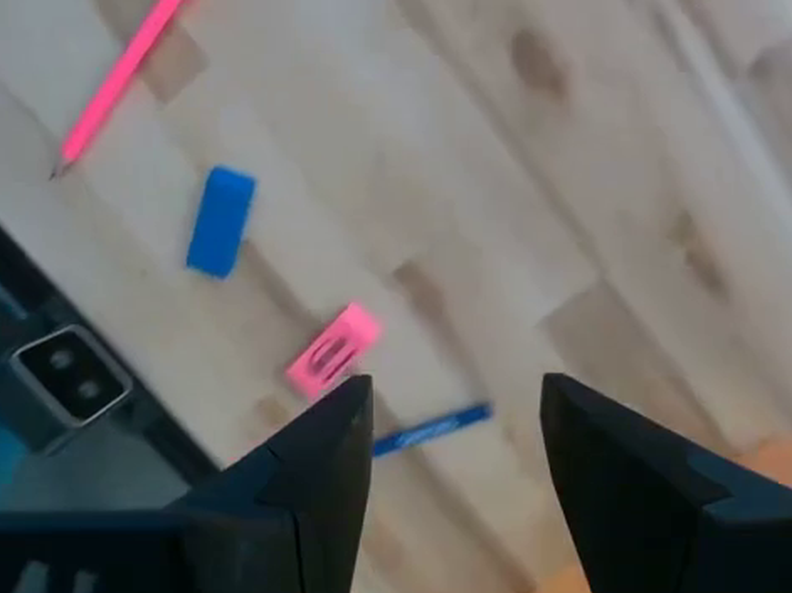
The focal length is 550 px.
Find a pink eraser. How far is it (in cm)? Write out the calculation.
Position in the image: (330, 351)
Endpoints: (298, 389), (370, 314)
Span in the image = √((370 - 298)² + (389 - 314)²) = 104 px
True span ≈ 5.3 cm
Distance from the camera = focal length × true span / span in the image = 550 × 5.3 / 104 = 28.0 cm
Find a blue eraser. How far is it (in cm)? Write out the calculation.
Position in the image: (222, 219)
Endpoints: (207, 274), (234, 170)
Span in the image = √((234 - 207)² + (274 - 170)²) = 107 px
True span ≈ 5.1 cm
Distance from the camera = focal length × true span / span in the image = 550 × 5.1 / 107 = 26.2 cm
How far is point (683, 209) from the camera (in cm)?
25.9
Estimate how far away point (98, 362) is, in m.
0.264
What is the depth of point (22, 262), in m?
0.269
